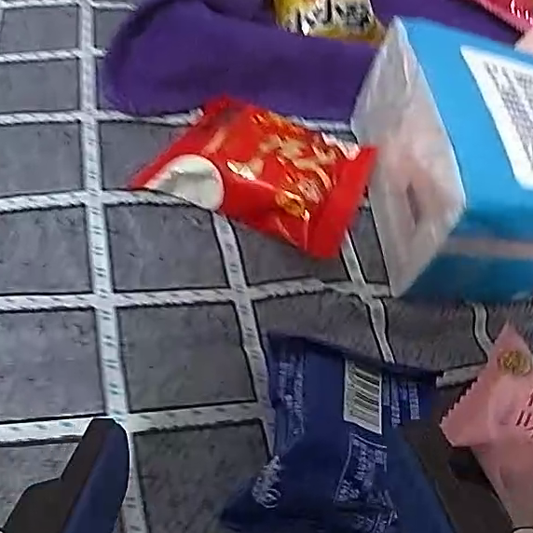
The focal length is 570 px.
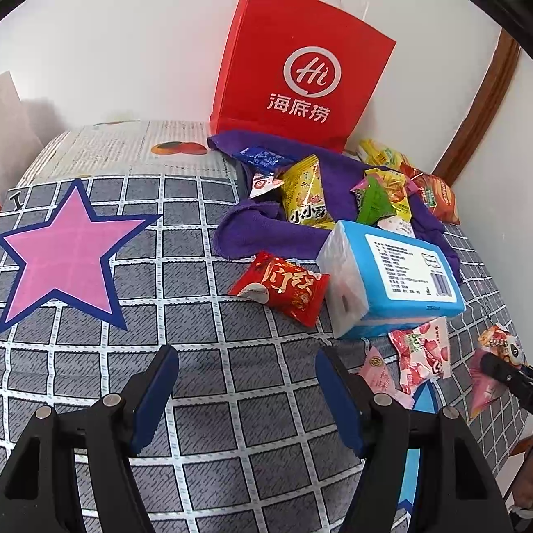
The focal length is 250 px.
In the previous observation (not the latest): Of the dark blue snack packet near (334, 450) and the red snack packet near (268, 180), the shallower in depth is the dark blue snack packet.
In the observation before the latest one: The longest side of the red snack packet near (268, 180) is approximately 2.6 inches.
